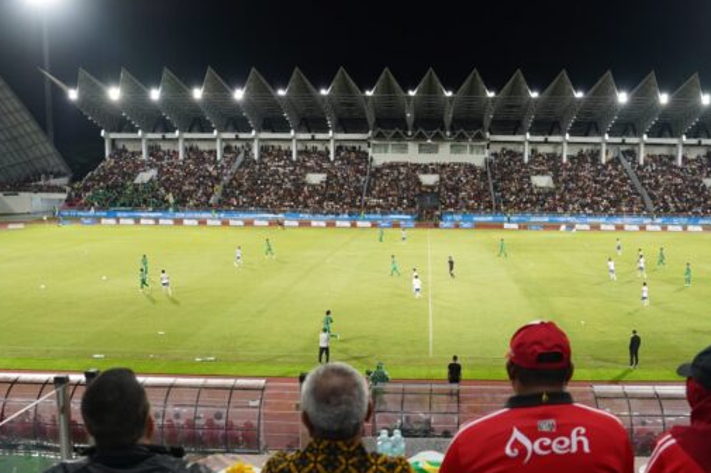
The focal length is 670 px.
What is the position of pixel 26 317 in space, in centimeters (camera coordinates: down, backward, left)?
(285, -2406, 1136)

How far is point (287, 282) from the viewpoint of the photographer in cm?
3079

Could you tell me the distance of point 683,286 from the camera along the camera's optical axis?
96.5 feet

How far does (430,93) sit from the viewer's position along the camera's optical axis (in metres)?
79.7

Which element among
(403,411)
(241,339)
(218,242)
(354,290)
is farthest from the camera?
(218,242)

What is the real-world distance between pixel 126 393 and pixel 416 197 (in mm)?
76573

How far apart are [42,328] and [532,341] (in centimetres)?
2185

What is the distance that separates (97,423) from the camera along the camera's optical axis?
3449mm

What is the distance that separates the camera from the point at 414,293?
2770 cm

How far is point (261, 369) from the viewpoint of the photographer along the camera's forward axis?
57.7 ft

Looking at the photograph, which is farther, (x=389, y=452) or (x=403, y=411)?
(x=403, y=411)

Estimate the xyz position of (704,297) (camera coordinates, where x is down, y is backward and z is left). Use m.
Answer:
(2.55, -26.74, -14.68)

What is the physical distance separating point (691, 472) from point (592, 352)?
16233mm

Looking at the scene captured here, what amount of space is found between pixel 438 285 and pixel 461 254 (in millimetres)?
11995

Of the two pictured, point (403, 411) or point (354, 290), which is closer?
point (403, 411)

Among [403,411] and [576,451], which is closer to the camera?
[576,451]

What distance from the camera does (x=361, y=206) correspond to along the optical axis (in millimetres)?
77939

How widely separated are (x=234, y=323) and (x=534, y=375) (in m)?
20.1

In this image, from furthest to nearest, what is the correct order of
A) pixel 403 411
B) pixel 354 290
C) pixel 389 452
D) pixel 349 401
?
pixel 354 290, pixel 403 411, pixel 389 452, pixel 349 401

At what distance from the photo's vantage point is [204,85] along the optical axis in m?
82.0

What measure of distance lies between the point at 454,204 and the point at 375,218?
13.7 meters

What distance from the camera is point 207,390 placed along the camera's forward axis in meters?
10.6

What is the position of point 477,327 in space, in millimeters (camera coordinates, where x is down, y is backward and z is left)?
(3067, -22083, -4149)
